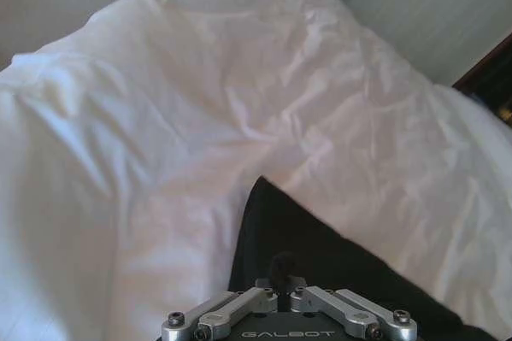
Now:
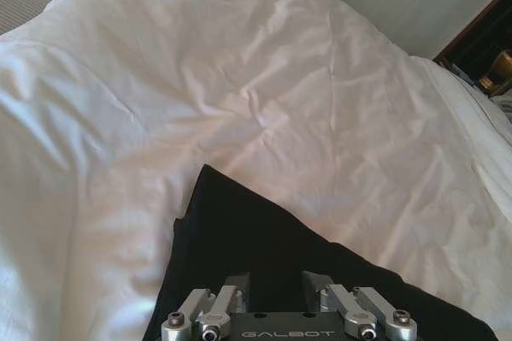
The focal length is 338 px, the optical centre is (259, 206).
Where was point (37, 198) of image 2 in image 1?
[77, 231]
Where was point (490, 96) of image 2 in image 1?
[511, 127]
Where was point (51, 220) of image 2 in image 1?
[91, 257]
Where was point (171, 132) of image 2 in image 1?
[215, 156]
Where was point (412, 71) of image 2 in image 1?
[438, 99]
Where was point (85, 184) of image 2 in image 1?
[127, 213]
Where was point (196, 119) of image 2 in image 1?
[240, 142]
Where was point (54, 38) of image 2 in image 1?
[102, 50]
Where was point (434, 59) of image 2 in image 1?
[454, 86]
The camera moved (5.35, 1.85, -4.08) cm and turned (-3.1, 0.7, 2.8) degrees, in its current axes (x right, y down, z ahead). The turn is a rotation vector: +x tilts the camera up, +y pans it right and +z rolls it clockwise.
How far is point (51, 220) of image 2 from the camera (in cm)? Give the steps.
Same point in image 1: (91, 257)
Lens distortion: small
With the camera's turn undone = (91, 257) rotated by (3.1, -0.7, -2.8) degrees = (89, 247)
Parallax in x = 89 - 51 = 38 px
Pixels from centre = 89 - 259 = -170 px
Depth = (focal length * move right - pixels from centre * move ahead) / parallax = (338 * 5.35 - (-170) * (-4.08)) / 38 = (1808.3 - 693.6) / 38 = 1114.7 / 38 = 29.3 cm
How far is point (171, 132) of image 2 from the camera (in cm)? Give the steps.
Same point in image 1: (215, 156)
Lens distortion: small
With the camera's turn undone = (215, 156) rotated by (3.1, -0.7, -2.8) degrees = (207, 139)
Parallax in x = 207 - 171 = 36 px
Pixels from centre = 207 - 259 = -52 px
Depth = (focal length * move right - pixels from centre * move ahead) / parallax = (338 * 5.35 - (-52) * (-4.08)) / 36 = (1808.3 - 212.16) / 36 = 1596.14 / 36 = 44.3 cm
